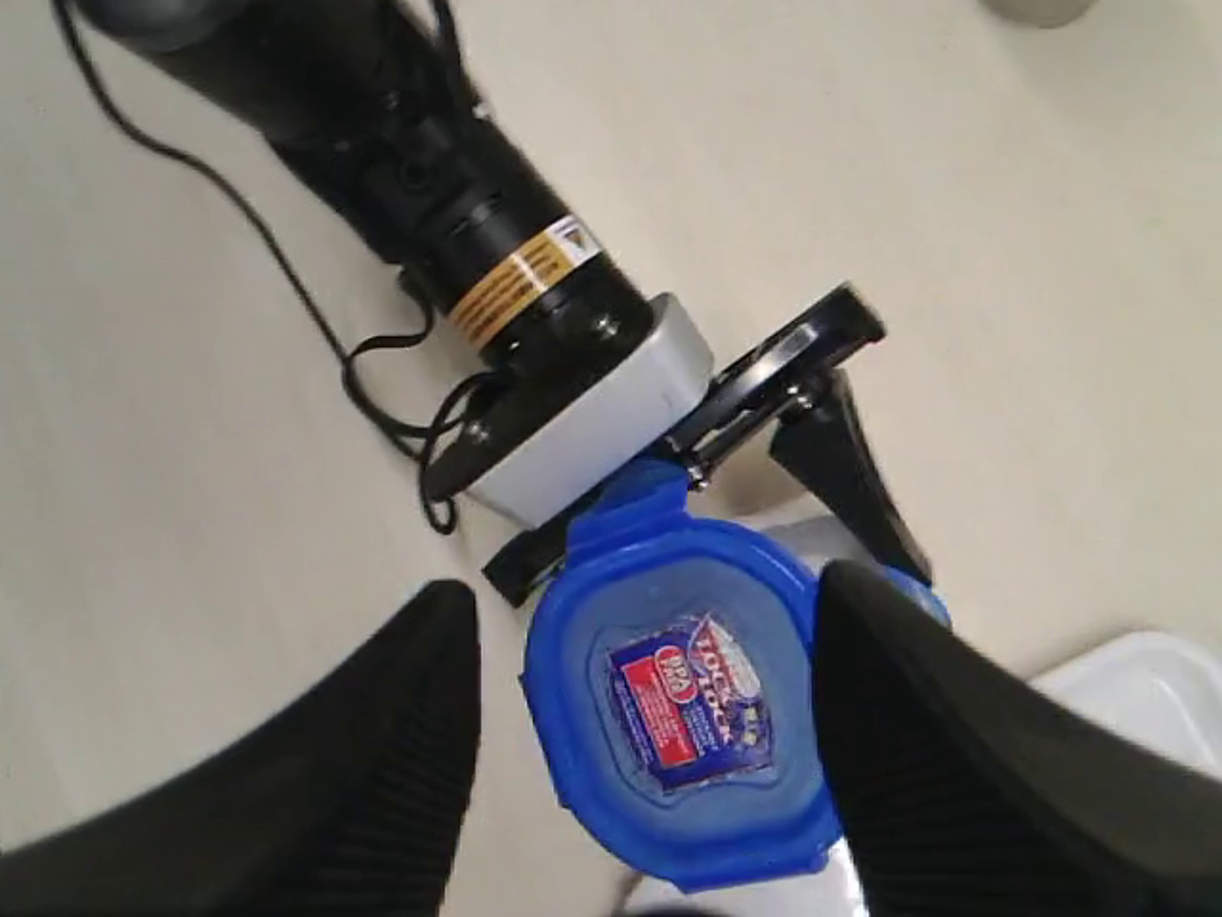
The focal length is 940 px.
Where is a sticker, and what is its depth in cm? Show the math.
Pixel: (548, 256)
Edge pixels: (459, 329), (586, 228)
Size in pixels = sqrt((586 - 459)^2 + (329 - 228)^2) = 162 px
True size ≈ 4.7 cm
Distance = focal length * true size / size in pixels = 940 * 4.7 / 162 = 27.3 cm
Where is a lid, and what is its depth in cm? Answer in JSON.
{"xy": [673, 631], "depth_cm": 17.7}
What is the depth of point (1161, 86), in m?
0.45
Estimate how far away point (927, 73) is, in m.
0.44
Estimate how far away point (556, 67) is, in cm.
43.8
